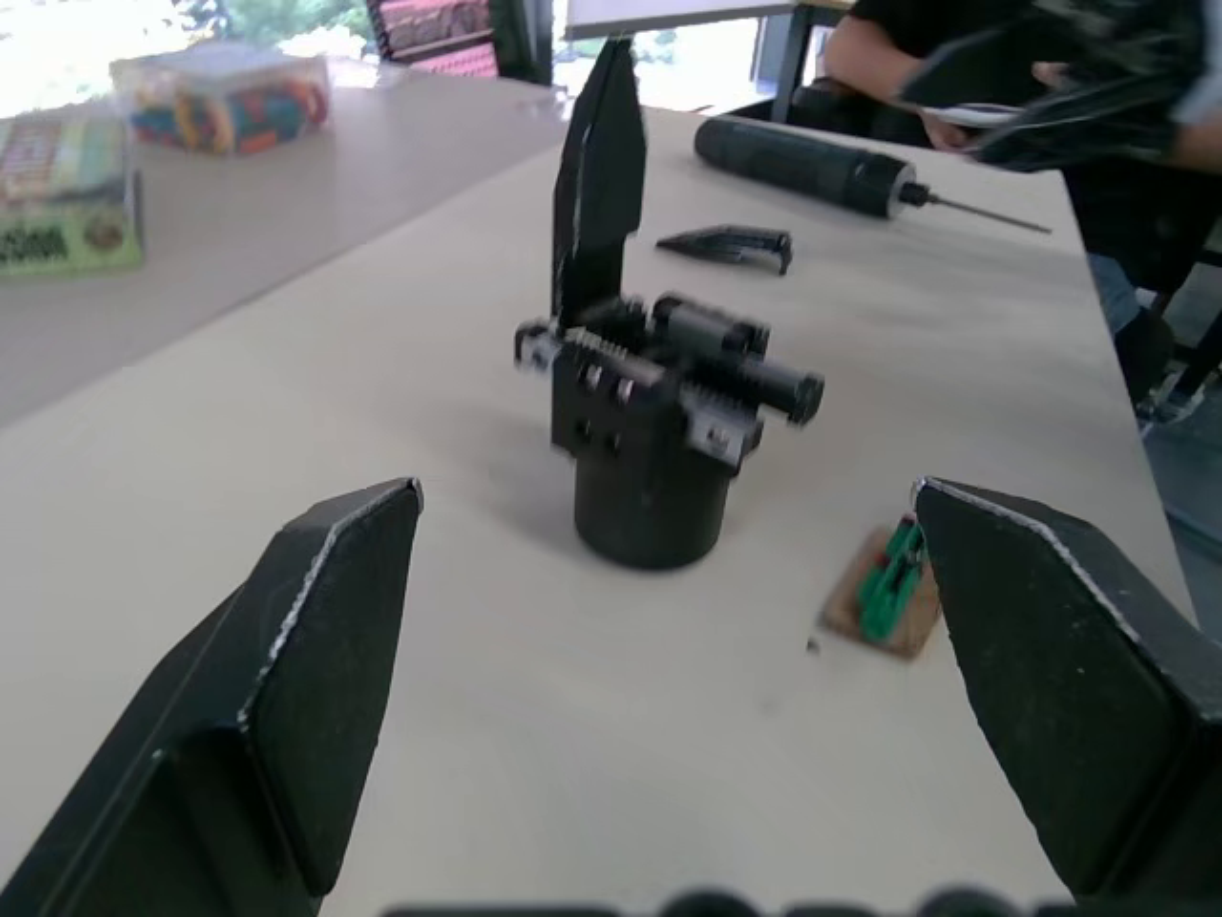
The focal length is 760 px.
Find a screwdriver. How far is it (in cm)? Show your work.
Pixel: (860, 180)
Edge pixels: (695, 139), (1047, 227)
Size in the image = √((1047 − 695)² + (227 − 139)²) = 363 px
Physical size ≈ 25.4 cm
Depth = focal length × physical size ÷ size in the image = 760 × 25.4 ÷ 363 = 53.2 cm
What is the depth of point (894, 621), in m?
0.211
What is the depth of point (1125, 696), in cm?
6.3
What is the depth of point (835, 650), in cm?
20.5
